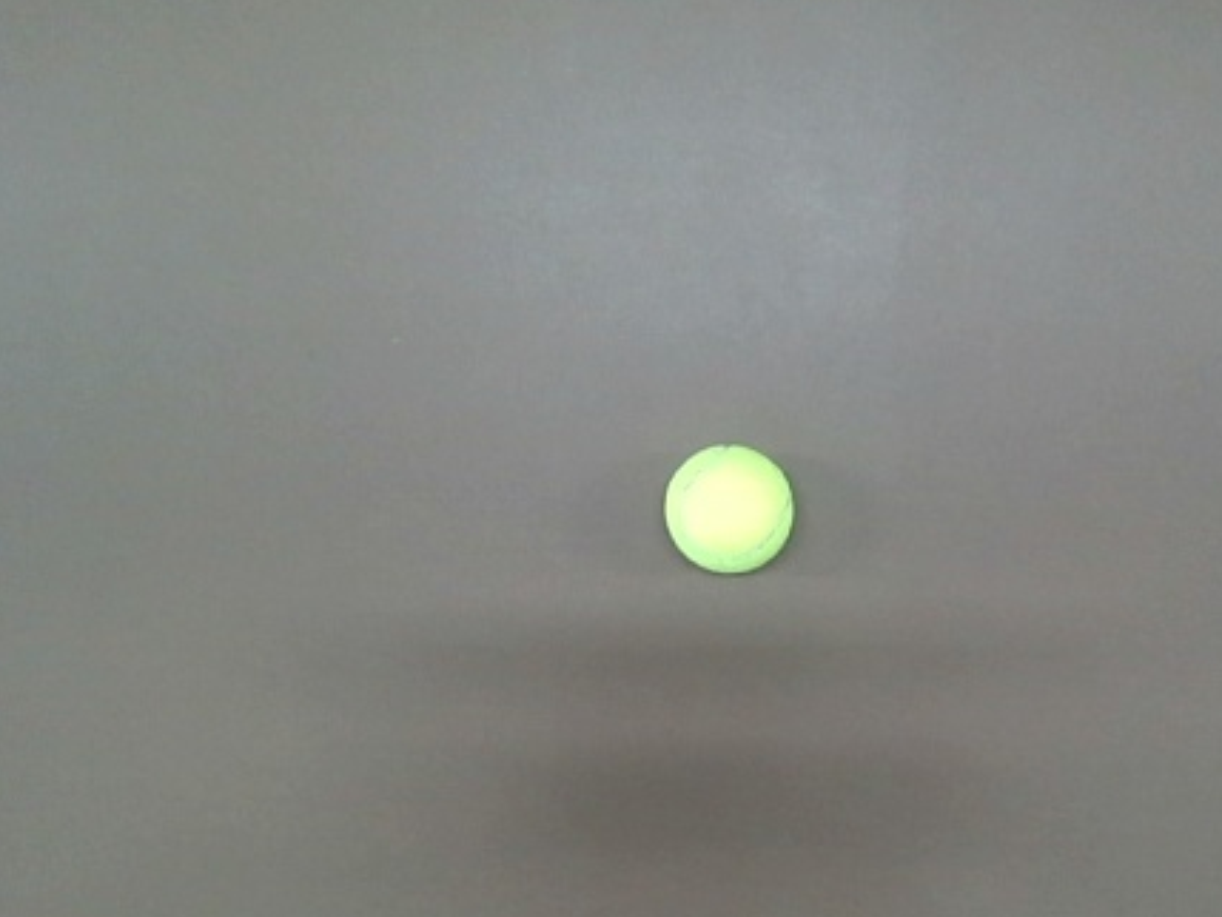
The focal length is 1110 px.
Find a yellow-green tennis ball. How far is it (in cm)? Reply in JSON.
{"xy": [727, 496], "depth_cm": 55.2}
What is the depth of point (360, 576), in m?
0.60
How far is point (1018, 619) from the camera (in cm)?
60.9
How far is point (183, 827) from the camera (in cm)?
62.3
